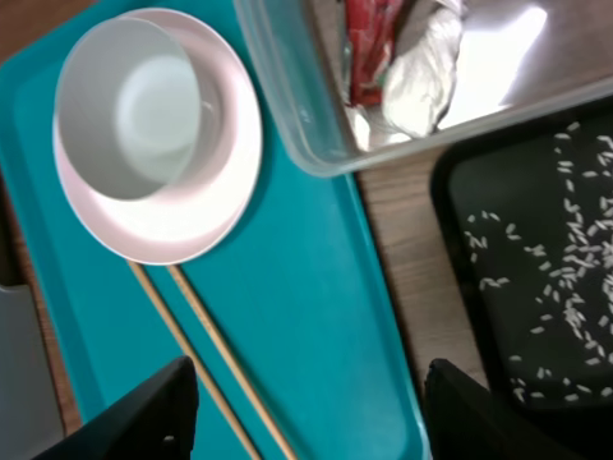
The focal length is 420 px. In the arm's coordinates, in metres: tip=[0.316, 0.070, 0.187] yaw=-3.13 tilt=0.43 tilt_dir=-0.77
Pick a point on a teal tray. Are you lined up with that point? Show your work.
Teal tray: at (289, 281)
Where the gripper would land: (399, 244)
Error right in the image ≈ -0.078 m
Error up in the image ≈ -0.032 m
Image right, in the arm's axes = (cos(yaw), sin(yaw)) = (cos(-3.13), sin(-3.13)) = (-1.000, -0.012)
Image up, in the arm's axes = (-sin(yaw), cos(yaw)) = (0.012, -1.000)
Move = error right × image right + error up × image up = -0.078 × (-1.000, -0.012) + (-0.032) × (0.012, -1.000) = (0.078, 0.033) m
New position = tip + move = (0.316, 0.070) + (0.078, 0.033) = (0.394, 0.103) m
Distance to move = √(0.078² + 0.033²) = 0.085 m
Lined up (within 0.02 m)? 0.085 ≥ 0.02, so no
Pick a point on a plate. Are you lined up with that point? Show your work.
Plate: at (161, 229)
Where the gripper would land: (399, 244)
Error right in the image ≈ -0.185 m
Error up in the image ≈ 0.001 m
Image right, in the arm's axes = (cos(yaw), sin(yaw)) = (cos(-3.13), sin(-3.13)) = (-1.000, -0.012)
Image up, in the arm's axes = (-sin(yaw), cos(yaw)) = (0.012, -1.000)
Move = error right × image right + error up × image up = -0.185 × (-1.000, -0.012) + 0.001 × (0.012, -1.000) = (0.185, 0.001) m
New position = tip + move = (0.316, 0.070) + (0.185, 0.001) = (0.501, 0.071) m
Distance to move = √(0.185² + 0.001²) = 0.185 m
Lined up (within 0.02 m)? 0.185 ≥ 0.02, so no
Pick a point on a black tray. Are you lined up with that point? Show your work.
Black tray: at (496, 176)
Where the gripper would land: (399, 244)
Error right in the image ≈ 0.057 m
Error up in the image ≈ 0.045 m
Image right, in the arm's axes = (cos(yaw), sin(yaw)) = (cos(-3.13), sin(-3.13)) = (-1.000, -0.012)
Image up, in the arm's axes = (-sin(yaw), cos(yaw)) = (0.012, -1.000)
Move = error right × image right + error up × image up = 0.057 × (-1.000, -0.012) + 0.045 × (0.012, -1.000) = (-0.056, -0.046) m
New position = tip + move = (0.316, 0.070) + (-0.056, -0.046) = (0.260, 0.024) m
Distance to move = √((-0.056)² + (-0.046)²) = 0.072 m
Lined up (within 0.02 m)? 0.072 ≥ 0.02, so no
